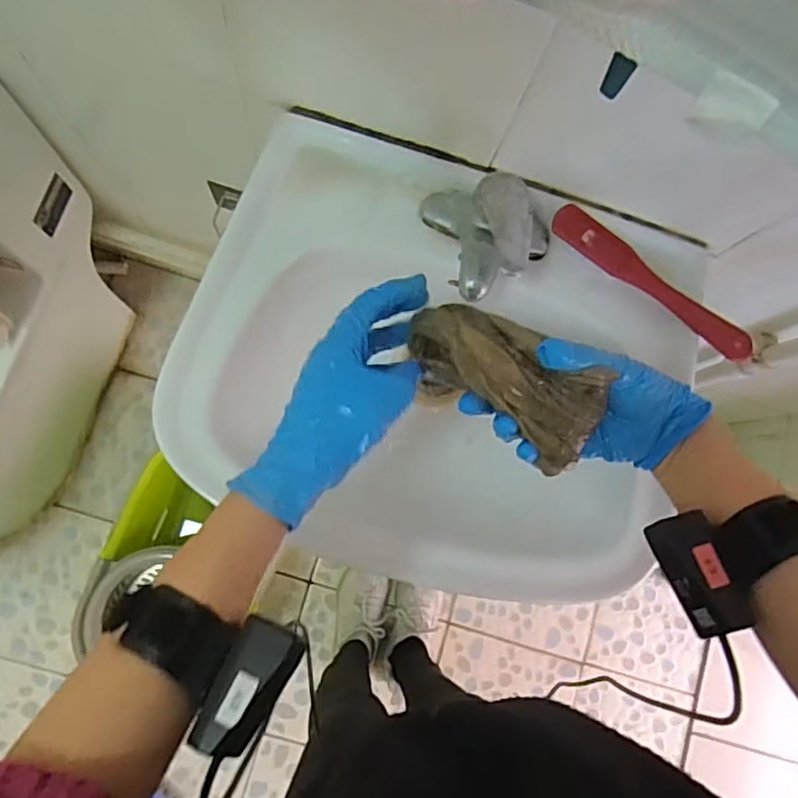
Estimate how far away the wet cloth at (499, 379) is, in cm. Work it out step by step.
Edge pixels: (409, 323), (599, 423)
Actual size across the line of sight ≈ 14.2 cm
Size in pixels = √((599 - 409)² + (423 - 323)²) = 215 px
Focal length ≈ 630 px
Distance from the camera = focal length × actual size / size in pixels = 630 × 14.2 / 215 = 41.6 cm
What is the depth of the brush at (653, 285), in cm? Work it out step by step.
Edge pixels: (556, 212), (752, 359)
Actual size across the line of sight ≈ 23.7 cm
Size in pixels = √((752 - 556)² + (359 - 212)²) = 245 px
Distance from the camera = focal length × actual size / size in pixels = 630 × 23.7 / 245 = 60.9 cm
